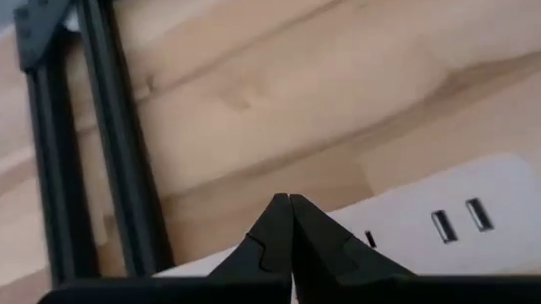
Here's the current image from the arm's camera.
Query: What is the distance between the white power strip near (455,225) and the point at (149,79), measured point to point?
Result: 7.6 inches
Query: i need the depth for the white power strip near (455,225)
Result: 5.9 inches
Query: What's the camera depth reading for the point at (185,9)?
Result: 8.4 inches
